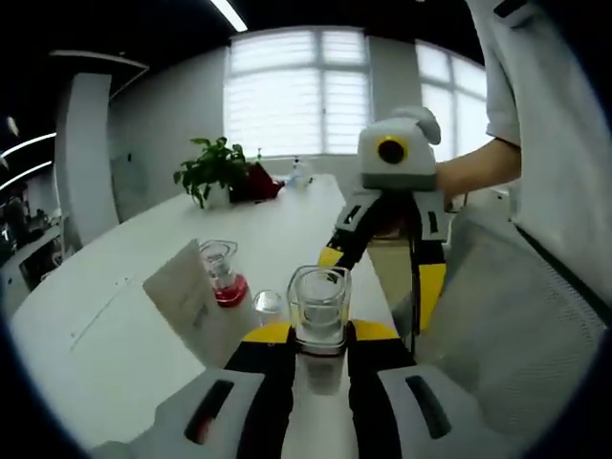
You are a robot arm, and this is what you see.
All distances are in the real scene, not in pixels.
(1) Judging from the image, how far is the spot at [416, 83] from the spot at [190, 122]? Roughly is fine.
Solution: About 2956 millimetres
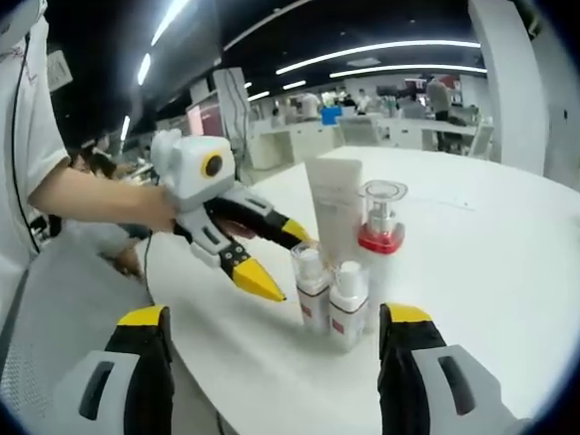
(2) Judging from the image, how far is the spot at [244, 305] from the spot at [353, 50]? Roughly is fine.
Solution: About 5241 millimetres
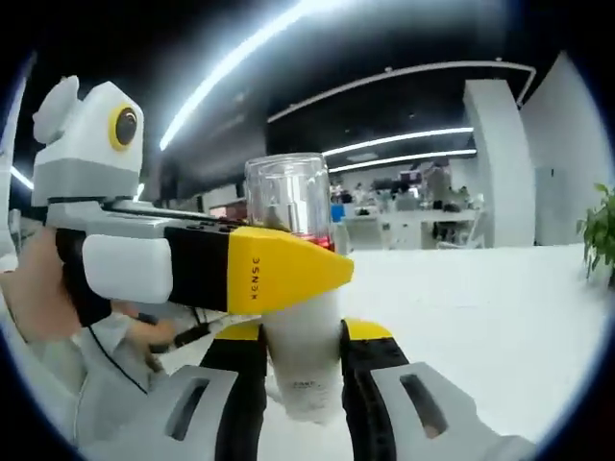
(3) Judging from the image, how far is the spot at [282, 112] from the spot at [452, 144]? Roughly is fine.
Solution: About 4342 millimetres
